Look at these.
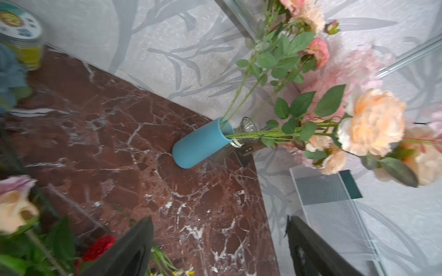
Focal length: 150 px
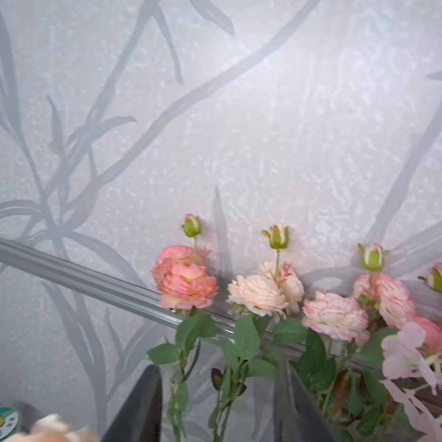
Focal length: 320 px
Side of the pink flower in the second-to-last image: right.
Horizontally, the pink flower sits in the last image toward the right.
